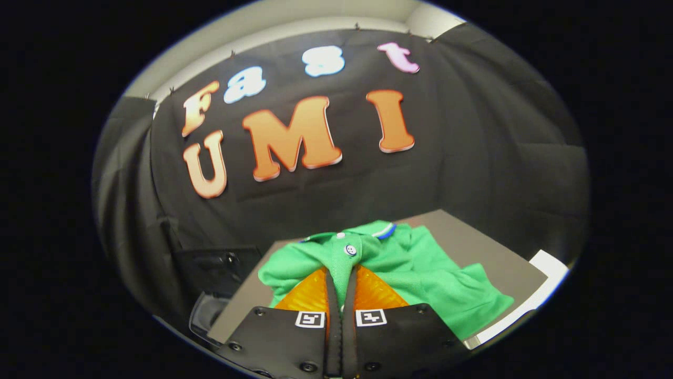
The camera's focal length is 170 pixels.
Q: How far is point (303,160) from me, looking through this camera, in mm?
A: 687 mm
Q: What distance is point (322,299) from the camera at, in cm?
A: 9.1 cm
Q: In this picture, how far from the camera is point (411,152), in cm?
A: 71.7 cm
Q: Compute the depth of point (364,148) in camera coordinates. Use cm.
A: 70.0 cm
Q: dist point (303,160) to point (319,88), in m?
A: 0.397 m
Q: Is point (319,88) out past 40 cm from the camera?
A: yes
